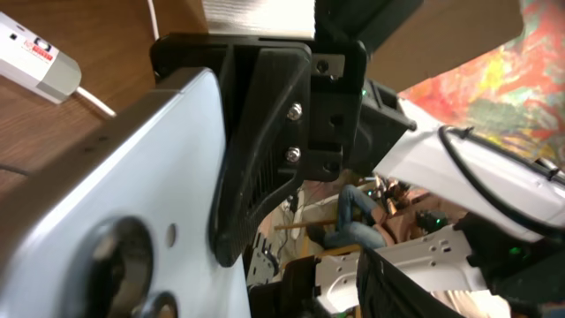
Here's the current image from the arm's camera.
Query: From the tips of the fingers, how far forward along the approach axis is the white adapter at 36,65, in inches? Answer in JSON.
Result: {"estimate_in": 10.1}
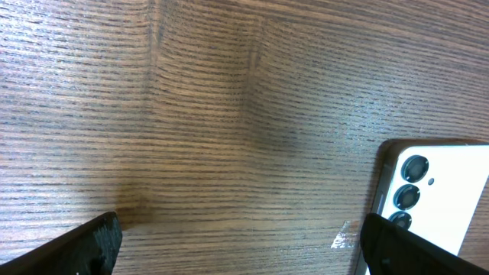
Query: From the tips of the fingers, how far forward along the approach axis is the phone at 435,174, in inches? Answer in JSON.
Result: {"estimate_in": 1.5}
